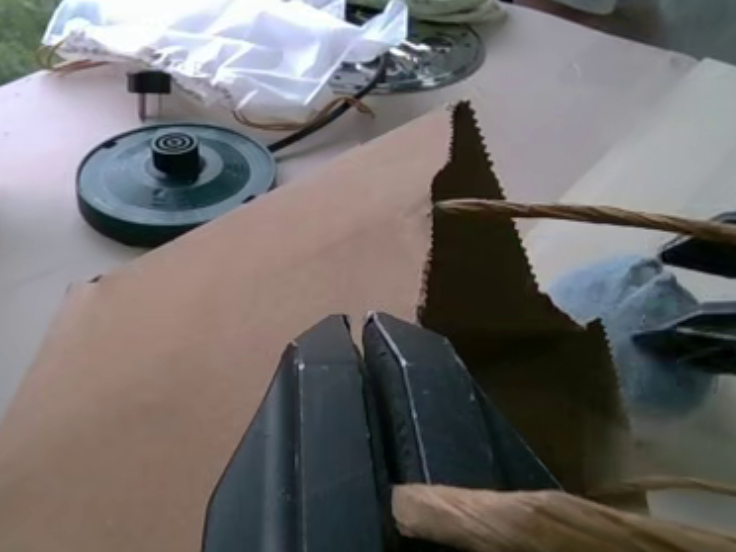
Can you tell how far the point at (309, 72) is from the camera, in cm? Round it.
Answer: around 53cm
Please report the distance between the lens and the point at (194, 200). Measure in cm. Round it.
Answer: around 43cm
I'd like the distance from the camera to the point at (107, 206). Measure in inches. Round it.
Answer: around 17in
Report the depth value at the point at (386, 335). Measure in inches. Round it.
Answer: around 3in
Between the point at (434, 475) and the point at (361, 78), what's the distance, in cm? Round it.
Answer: around 53cm
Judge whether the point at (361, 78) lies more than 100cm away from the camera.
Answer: no
